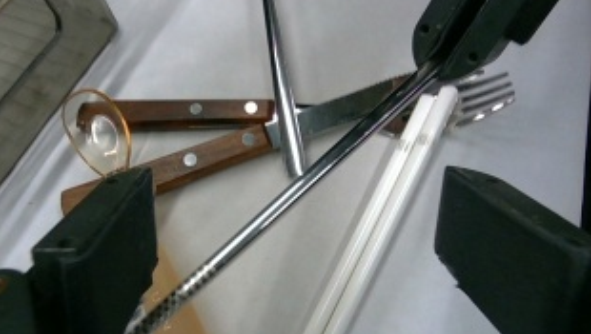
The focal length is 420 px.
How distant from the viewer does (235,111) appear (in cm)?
19.4

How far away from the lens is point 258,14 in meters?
0.236

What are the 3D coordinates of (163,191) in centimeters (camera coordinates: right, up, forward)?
(-6.1, -1.1, 18.7)

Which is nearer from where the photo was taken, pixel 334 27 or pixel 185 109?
pixel 185 109

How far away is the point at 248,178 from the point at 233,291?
0.166ft

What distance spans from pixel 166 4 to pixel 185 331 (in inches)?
7.38

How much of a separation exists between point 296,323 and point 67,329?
111 mm

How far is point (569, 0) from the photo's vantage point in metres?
0.233

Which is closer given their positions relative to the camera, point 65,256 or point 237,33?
point 65,256

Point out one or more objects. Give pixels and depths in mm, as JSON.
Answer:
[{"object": "long-handled steel spoon", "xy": [277, 56], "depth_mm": 203}]

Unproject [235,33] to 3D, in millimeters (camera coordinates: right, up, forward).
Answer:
(-34, 75, 230)

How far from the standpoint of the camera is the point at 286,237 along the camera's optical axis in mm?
178

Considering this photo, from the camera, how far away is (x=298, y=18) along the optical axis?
0.765 ft

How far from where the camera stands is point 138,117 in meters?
0.195

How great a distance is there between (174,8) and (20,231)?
14.8 cm

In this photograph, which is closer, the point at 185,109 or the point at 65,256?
the point at 65,256

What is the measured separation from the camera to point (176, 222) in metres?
0.182

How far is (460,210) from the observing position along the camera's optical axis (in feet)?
0.304
